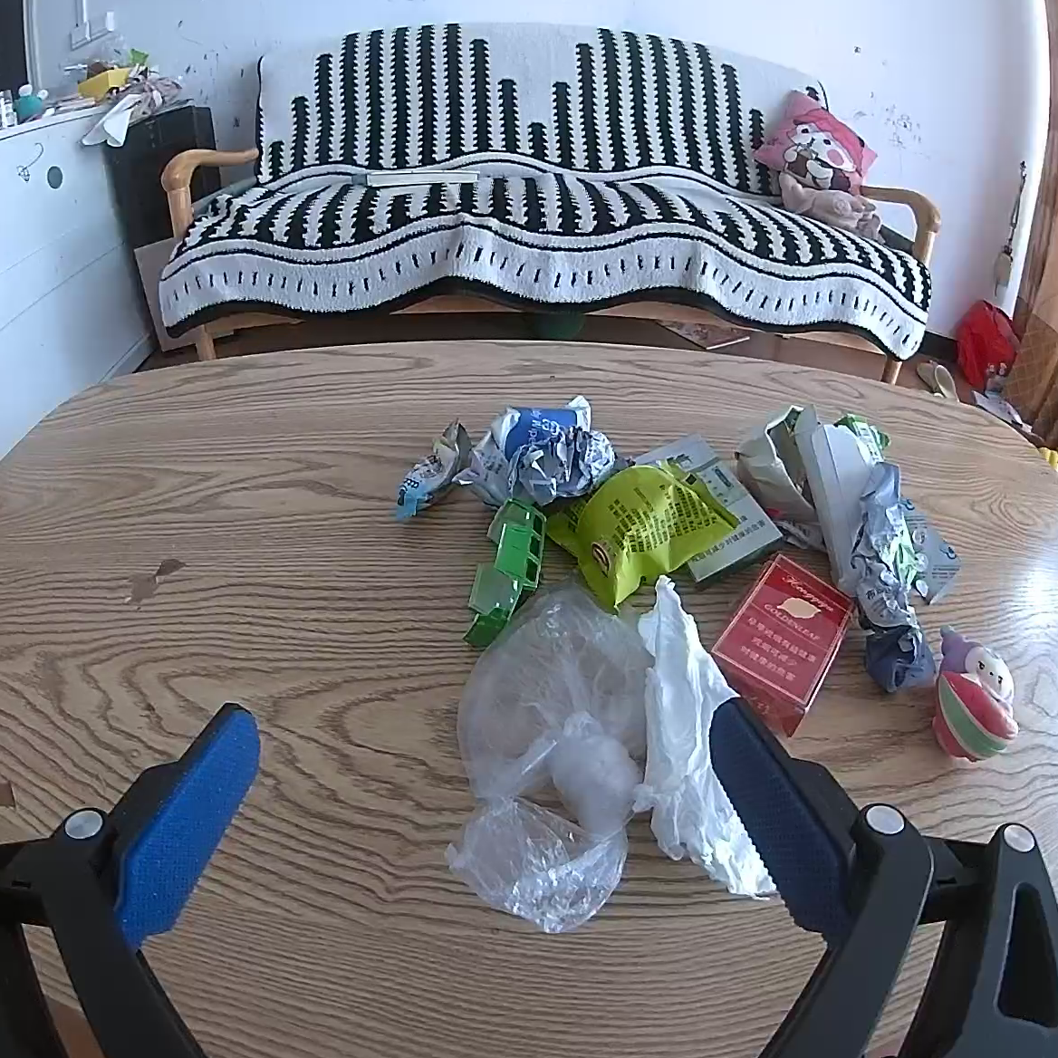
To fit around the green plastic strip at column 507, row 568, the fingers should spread 3 cm.
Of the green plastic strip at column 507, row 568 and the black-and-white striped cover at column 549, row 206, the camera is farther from the black-and-white striped cover.
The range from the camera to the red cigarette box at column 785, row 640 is 23 cm.
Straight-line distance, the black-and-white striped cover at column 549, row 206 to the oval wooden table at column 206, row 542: 86 cm.
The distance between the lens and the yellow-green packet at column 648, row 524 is 26 cm.
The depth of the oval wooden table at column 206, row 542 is 31 cm.
